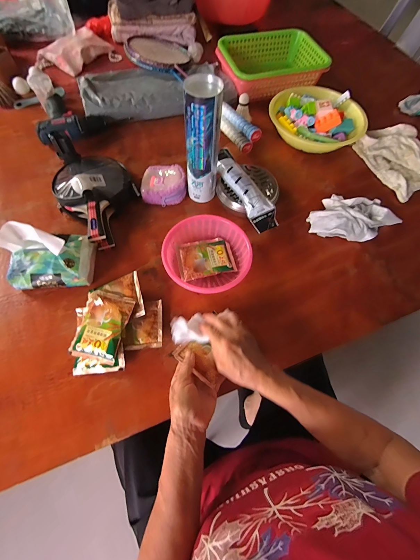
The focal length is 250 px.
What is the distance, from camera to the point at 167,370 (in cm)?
42.8

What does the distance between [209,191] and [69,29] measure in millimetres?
857

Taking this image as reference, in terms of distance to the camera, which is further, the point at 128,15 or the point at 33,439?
the point at 128,15

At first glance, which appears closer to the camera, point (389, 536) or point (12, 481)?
point (389, 536)

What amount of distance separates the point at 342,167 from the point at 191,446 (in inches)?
28.44

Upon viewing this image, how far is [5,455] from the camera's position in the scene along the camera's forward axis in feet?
1.208

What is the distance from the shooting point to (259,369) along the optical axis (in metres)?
0.358

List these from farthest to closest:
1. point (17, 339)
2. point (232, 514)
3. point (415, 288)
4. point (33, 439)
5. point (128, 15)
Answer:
1. point (128, 15)
2. point (415, 288)
3. point (17, 339)
4. point (33, 439)
5. point (232, 514)

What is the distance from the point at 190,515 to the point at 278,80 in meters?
0.990

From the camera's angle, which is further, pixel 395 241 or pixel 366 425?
pixel 395 241

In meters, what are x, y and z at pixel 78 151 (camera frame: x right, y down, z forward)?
(-0.332, -0.324, 0.621)

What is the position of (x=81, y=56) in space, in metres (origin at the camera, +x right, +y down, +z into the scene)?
(-0.411, -0.714, 0.784)

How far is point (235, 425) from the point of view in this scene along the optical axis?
815 mm

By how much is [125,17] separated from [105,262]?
2.879ft

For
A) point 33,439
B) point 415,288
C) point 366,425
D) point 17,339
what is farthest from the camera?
point 415,288

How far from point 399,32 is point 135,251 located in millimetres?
1910

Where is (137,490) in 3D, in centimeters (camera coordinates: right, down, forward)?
(-12.8, 37.1, 43.2)

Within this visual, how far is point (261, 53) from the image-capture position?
2.646 feet

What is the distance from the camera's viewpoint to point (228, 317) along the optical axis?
419 mm

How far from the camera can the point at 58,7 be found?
0.877 m

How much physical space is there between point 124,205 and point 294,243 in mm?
397

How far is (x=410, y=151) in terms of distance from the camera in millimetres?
644

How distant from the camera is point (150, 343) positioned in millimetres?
432
